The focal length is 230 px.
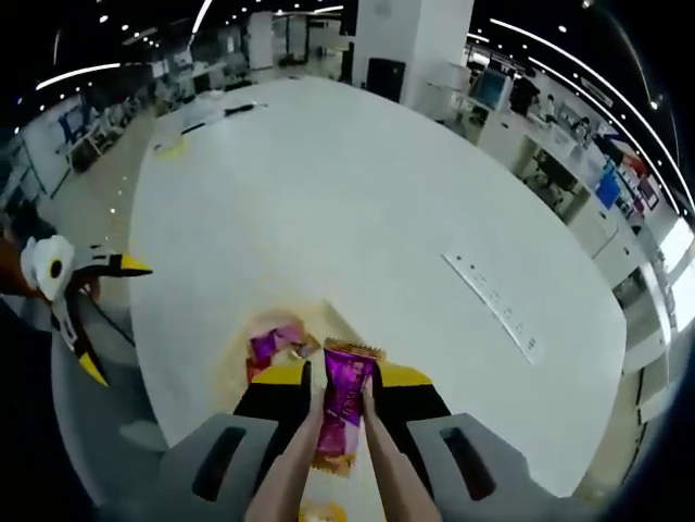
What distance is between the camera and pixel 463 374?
286 mm

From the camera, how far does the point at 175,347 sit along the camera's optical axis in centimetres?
27.4

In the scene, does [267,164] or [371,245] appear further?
[267,164]

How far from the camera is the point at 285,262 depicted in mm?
378

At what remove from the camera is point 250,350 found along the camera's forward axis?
28.0 centimetres

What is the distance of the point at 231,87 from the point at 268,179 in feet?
16.37

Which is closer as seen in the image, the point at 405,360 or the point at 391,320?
the point at 405,360

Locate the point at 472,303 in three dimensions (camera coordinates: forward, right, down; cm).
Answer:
(35.6, 22.6, 7.2)

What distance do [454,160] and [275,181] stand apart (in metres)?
0.56

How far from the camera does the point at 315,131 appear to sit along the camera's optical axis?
2.193 ft

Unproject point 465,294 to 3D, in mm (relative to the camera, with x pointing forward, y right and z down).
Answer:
(366, 215, 55)

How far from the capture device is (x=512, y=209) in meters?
0.53

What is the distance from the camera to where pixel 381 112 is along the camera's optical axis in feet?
2.72

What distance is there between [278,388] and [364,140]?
718mm

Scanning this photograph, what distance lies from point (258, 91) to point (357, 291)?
4.484 feet

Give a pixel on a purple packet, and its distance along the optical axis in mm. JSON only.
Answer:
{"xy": [344, 402], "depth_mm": 108}

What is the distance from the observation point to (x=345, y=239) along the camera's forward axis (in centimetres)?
41.4

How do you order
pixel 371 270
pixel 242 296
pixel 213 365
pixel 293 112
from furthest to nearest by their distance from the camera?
1. pixel 293 112
2. pixel 371 270
3. pixel 242 296
4. pixel 213 365
